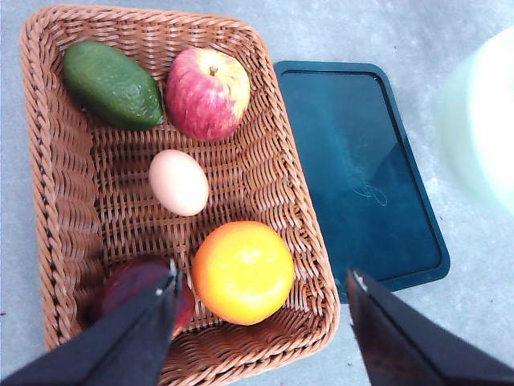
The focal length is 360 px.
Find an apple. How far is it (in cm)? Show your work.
Location: (208, 93)
Edge pixels: (190, 137), (222, 52)
Size in pixels = sqrt((222 - 190)**2 + (137 - 52)**2) = 91 px
True size ~ 7.7 cm
Distance = focal length * true size / size in pixels = 360 * 7.7 / 91 = 30.5 cm
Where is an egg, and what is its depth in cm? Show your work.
Location: (178, 182)
Edge pixels: (156, 154), (200, 211)
Size in pixels = sqrt((200 - 156)**2 + (211 - 154)**2) = 72 px
True size ~ 5.8 cm
Distance = focal length * true size / size in pixels = 360 * 5.8 / 72 = 29.0 cm
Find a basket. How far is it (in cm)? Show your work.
Location: (50, 201)
Edge pixels: (34, 204), (305, 181)
Size in pixels = sqrt((305 - 34)**2 + (204 - 181)**2) = 272 px
True size ~ 19.7 cm
Distance = focal length * true size / size in pixels = 360 * 19.7 / 272 = 26.1 cm
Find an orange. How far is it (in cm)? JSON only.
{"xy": [242, 272], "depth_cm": 26.1}
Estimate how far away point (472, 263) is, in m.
0.432
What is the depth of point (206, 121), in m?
0.301
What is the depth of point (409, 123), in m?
0.469
